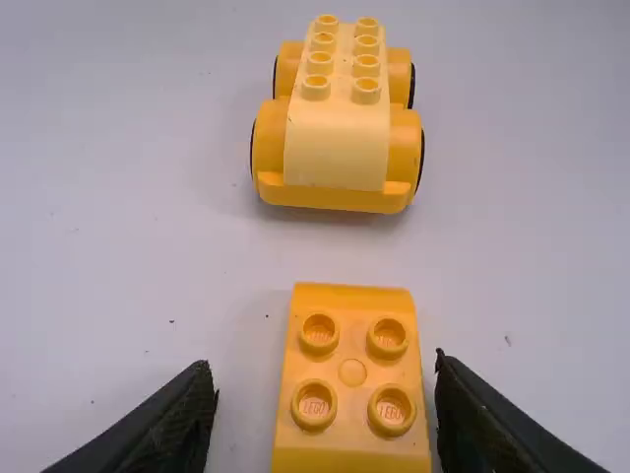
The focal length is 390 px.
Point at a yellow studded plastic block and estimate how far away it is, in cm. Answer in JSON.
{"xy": [352, 372], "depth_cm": 8.5}
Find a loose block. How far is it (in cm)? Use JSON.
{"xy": [352, 425], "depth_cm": 7.9}
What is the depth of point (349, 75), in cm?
13.0
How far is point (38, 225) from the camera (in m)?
0.135
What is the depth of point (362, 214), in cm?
14.3
